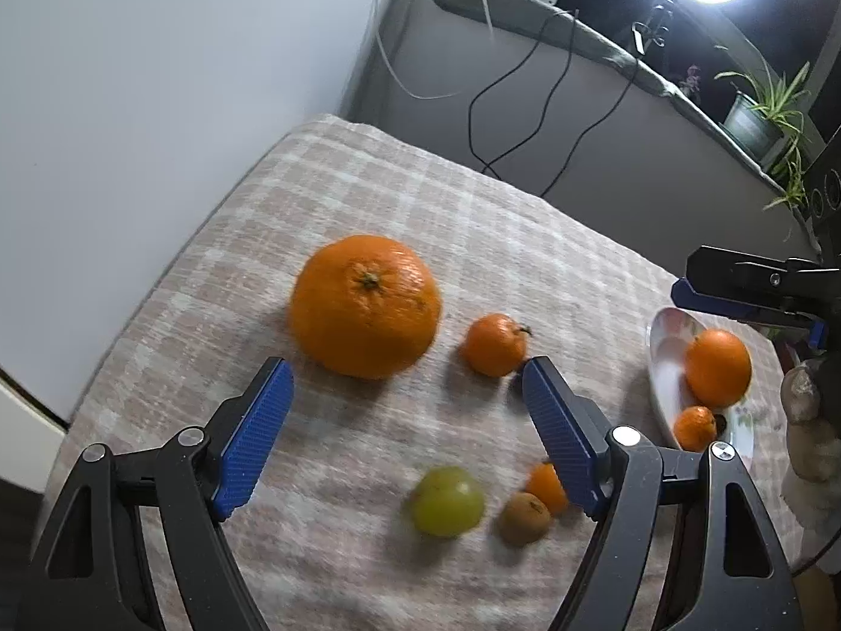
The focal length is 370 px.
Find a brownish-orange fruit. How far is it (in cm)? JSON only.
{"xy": [366, 304], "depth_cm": 15.3}
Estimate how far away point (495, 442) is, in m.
0.18
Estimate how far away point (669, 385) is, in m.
0.25
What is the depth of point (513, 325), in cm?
20.3
